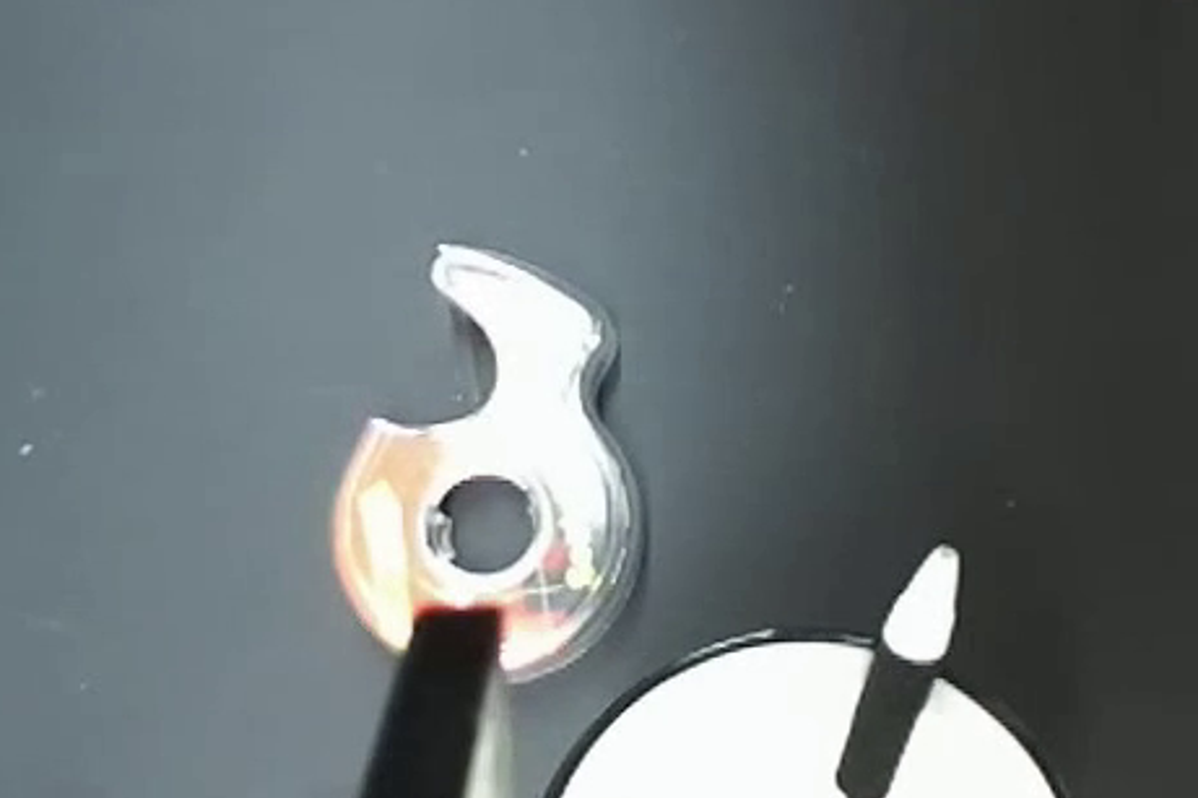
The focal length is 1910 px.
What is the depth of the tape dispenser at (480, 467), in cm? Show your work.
Actual size: about 6.3 cm
Endpoints: (373, 421), (640, 535)
Size in the image = sqrt((640 - 373)^2 + (535 - 421)^2) = 290 px
Depth = focal length * actual size / size in the image = 1910 * 6.3 / 290 = 41.5 cm
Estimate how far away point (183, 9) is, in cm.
44.7
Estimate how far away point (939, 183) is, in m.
0.431
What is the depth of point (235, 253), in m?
0.436
